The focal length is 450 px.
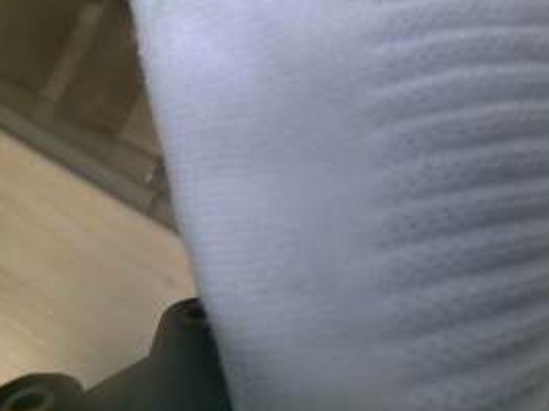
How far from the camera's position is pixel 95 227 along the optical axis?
0.828ft

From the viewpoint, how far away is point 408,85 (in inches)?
2.21

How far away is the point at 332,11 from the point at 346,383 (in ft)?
0.16

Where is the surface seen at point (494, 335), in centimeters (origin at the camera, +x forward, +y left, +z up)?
(5.6, -2.8, -1.7)

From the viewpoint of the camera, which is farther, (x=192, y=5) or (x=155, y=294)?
(x=155, y=294)

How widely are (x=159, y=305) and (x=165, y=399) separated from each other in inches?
7.31

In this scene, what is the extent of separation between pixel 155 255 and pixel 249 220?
0.624ft

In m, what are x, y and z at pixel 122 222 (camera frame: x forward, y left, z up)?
(0.249, 0.083, -0.010)

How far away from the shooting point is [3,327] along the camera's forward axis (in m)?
0.26

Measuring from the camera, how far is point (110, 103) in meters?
0.24

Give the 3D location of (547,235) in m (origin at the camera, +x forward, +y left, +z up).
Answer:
(0.060, -0.038, -0.004)

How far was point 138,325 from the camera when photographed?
0.24 metres

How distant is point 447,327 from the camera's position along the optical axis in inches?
2.18

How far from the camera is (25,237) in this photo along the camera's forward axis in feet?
0.86

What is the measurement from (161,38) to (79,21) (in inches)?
9.24

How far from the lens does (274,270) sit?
0.06 metres

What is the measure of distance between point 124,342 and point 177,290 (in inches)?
1.66

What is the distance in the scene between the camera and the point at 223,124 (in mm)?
64

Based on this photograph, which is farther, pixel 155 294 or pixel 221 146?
pixel 155 294

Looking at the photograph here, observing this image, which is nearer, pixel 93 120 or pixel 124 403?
pixel 124 403

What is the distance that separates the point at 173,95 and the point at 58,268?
22.3cm
